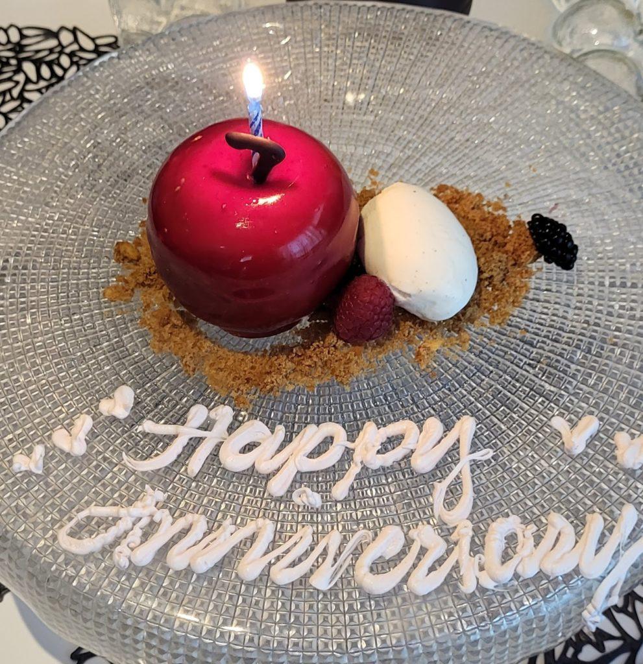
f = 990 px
Question: Depth of the red apple-shaped dessert from the viewer?
Options: 0.314 metres | 0.443 metres
Answer: 0.314 metres

Question: How far into the scene is the raspberry seen at (364, 310), counting from the camera?
Options: 0.645 metres | 0.335 metres | 0.174 metres
Answer: 0.335 metres

Question: does the camera sit more than 0.2 metres from the lit candle seen at (254, 98)
Options: Yes | No
Answer: Yes

Question: Tell me which of the point at (38, 61) and the point at (252, 497) is more distant from the lens.
Options: the point at (38, 61) | the point at (252, 497)
Answer: the point at (38, 61)

Question: Could you estimate how far the blackberry is from the camera?
Options: 0.219 metres | 0.355 metres
Answer: 0.355 metres

